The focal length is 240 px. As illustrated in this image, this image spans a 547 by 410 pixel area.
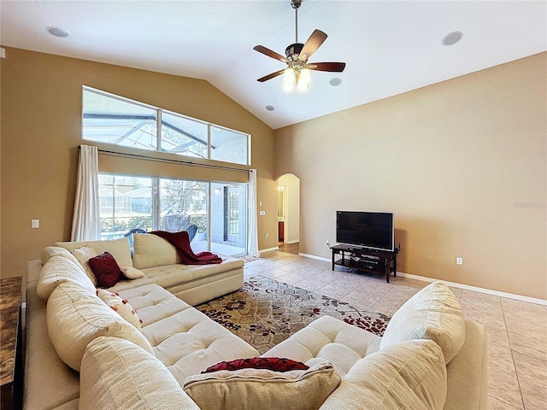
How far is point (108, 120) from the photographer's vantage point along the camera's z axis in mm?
3979

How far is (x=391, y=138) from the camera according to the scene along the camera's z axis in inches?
183

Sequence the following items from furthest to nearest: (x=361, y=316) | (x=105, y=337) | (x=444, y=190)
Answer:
(x=444, y=190)
(x=361, y=316)
(x=105, y=337)

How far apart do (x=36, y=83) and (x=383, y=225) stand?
587cm

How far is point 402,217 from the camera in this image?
454 centimetres

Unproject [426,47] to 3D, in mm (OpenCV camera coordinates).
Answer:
(2233, -2295, 3422)

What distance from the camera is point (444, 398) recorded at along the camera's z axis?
2.65 ft

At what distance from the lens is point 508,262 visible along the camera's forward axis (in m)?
3.56

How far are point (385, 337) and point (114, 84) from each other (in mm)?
5092

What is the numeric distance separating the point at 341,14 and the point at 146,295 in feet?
13.6

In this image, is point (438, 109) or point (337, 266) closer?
point (438, 109)

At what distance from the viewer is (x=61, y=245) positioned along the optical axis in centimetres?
285

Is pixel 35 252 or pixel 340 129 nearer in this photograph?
pixel 35 252

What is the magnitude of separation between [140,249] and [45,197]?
1.62m

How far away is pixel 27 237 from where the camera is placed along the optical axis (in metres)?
3.28

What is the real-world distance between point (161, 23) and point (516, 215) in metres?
5.61

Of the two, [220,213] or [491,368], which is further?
[220,213]

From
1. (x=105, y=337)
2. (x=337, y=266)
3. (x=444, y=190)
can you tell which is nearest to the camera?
(x=105, y=337)

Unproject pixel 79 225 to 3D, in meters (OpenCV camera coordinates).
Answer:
(-2.91, 0.31, 3.52)

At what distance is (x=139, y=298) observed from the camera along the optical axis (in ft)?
7.57

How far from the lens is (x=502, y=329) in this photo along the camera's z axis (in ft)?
8.81

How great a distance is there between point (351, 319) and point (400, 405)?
7.90ft

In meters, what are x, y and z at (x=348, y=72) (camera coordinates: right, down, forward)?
(1.32, -2.34, 4.14)
